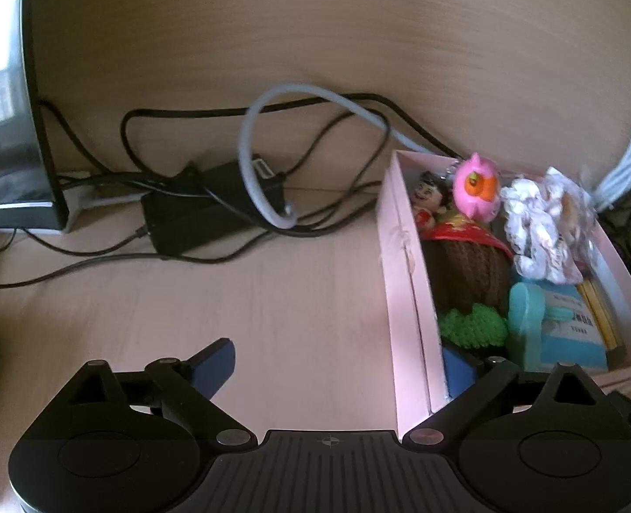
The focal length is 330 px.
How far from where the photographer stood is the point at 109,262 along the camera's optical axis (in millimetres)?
236

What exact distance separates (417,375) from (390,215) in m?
0.125

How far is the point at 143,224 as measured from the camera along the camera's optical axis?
266mm

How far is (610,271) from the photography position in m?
0.190

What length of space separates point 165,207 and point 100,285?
0.273 feet

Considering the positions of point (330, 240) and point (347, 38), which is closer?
point (347, 38)

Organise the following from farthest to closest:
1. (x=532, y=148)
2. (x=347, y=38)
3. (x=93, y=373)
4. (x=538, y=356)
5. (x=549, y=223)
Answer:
1. (x=532, y=148)
2. (x=347, y=38)
3. (x=549, y=223)
4. (x=538, y=356)
5. (x=93, y=373)

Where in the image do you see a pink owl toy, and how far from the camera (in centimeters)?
(477, 188), 19.4 centimeters

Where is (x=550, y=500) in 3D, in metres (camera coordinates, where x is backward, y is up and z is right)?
(-0.033, -0.041, 0.039)

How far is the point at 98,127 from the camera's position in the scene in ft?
0.799

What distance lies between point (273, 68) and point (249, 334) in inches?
7.69

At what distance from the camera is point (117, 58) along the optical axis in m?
0.201

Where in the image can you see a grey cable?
(247, 157)

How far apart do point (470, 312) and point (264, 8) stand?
245mm

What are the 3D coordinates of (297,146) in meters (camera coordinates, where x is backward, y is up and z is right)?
(-0.271, 0.094, -0.016)

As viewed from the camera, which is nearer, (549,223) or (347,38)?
(549,223)

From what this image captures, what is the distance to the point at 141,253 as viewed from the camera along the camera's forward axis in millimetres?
242

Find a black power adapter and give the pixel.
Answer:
(197, 219)

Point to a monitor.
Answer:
[4, 148]

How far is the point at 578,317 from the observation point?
0.161m

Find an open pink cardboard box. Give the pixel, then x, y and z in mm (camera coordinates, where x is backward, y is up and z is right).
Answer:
(404, 289), at (-184, -19, 52)

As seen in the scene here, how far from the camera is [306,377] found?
18.7cm
